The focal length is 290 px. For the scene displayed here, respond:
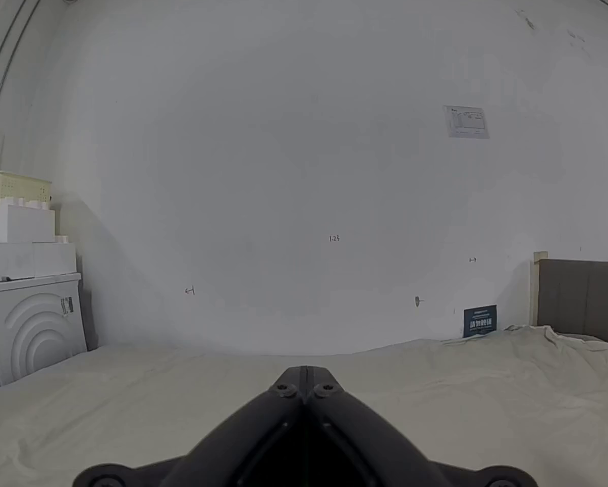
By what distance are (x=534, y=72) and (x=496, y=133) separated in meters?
0.60

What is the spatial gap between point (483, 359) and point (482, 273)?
0.45 m

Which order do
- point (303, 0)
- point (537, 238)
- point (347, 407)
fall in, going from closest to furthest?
point (347, 407), point (537, 238), point (303, 0)

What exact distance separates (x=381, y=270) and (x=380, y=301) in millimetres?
127

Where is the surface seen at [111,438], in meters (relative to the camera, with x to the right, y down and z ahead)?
(-0.435, 0.441, 0.457)

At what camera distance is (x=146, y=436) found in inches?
19.48

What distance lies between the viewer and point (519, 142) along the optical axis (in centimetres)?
111.5

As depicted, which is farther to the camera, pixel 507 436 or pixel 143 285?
pixel 143 285

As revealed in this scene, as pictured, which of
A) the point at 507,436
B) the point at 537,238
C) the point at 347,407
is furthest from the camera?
the point at 537,238

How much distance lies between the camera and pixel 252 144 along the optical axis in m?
1.19

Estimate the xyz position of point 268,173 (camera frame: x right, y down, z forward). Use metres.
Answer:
(-0.149, -0.296, 1.187)

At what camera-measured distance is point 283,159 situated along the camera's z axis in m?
1.18

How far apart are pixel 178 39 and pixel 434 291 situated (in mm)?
1813

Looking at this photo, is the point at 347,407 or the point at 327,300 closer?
the point at 347,407

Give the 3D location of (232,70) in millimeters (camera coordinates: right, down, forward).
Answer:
(-343, -833, 1201)

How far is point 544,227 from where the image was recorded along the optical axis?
1098mm

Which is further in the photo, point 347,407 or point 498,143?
point 498,143

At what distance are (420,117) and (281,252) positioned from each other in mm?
865

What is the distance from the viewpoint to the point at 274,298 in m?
1.18

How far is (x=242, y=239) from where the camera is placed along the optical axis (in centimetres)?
119.1

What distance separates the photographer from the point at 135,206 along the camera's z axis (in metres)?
1.23

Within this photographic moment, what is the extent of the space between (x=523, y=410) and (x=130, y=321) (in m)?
1.56

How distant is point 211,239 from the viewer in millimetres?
1200
